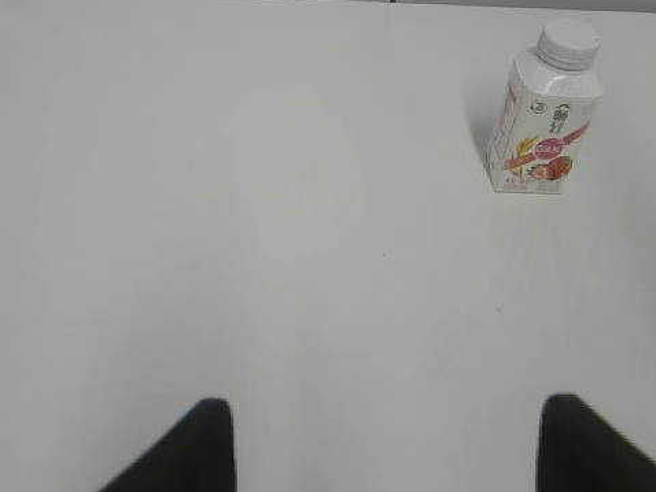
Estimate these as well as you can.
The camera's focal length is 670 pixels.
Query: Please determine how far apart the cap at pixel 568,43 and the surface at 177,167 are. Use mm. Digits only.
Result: 268
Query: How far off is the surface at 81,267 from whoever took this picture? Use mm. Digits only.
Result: 418
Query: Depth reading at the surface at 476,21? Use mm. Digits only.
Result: 603
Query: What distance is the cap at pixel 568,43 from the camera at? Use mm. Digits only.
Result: 391
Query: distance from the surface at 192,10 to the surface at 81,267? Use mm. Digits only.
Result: 299
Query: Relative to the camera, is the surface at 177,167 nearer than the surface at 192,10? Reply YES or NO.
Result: YES.
